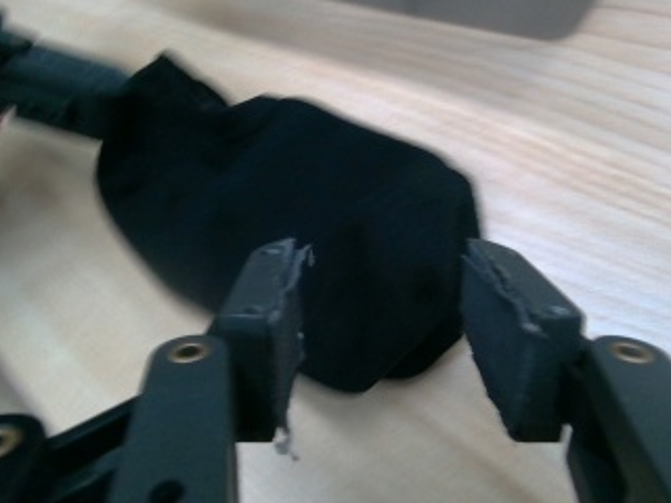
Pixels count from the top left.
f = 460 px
What depth would a depth sensor at the camera report for the black sock located at column 321, row 198? Answer in a sentence.
It's roughly 16.0 centimeters from the lens.
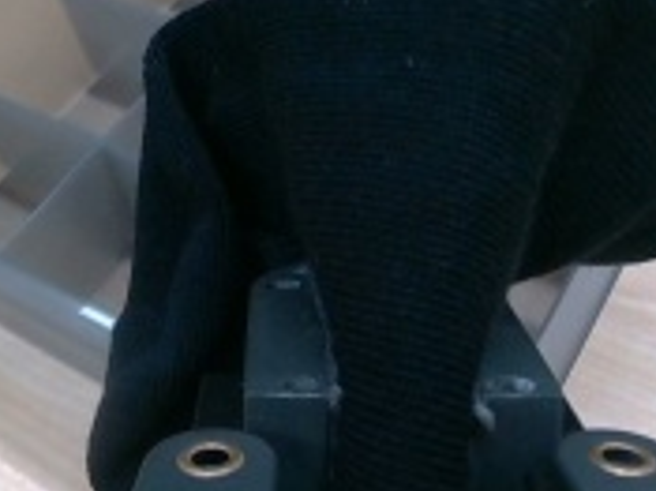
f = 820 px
What depth would a depth sensor at the camera report for the spot at column 519, row 226? Answer in a sentence.
It's roughly 7.8 centimeters from the lens.
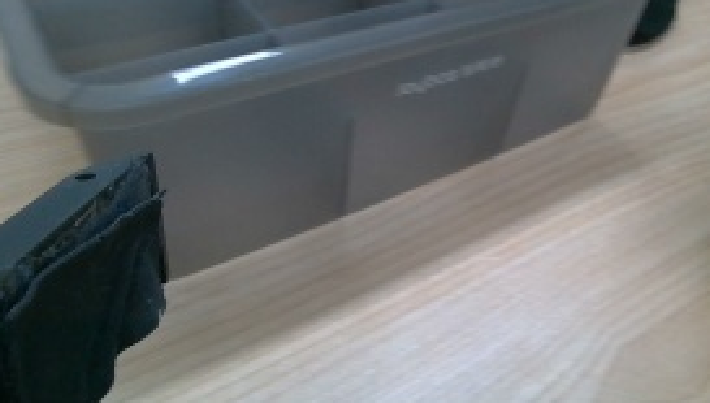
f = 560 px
What depth would a depth sensor at the camera report for the tray located at column 355, row 100? Answer in a sentence.
It's roughly 16.5 centimeters from the lens.
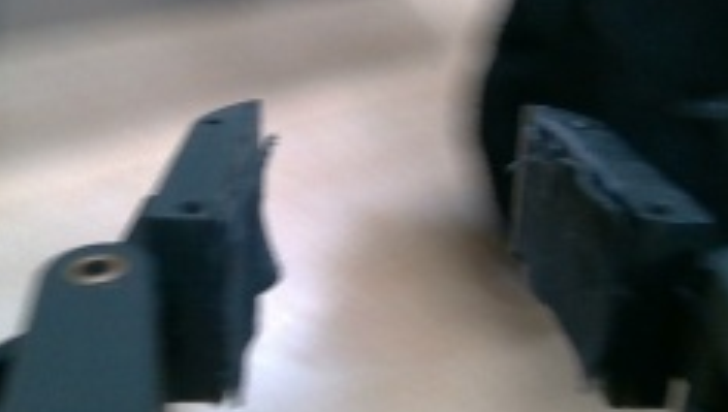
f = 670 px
What depth would a depth sensor at the camera report for the spot at column 373, row 147? Answer in a sentence.
It's roughly 18.0 centimeters from the lens.
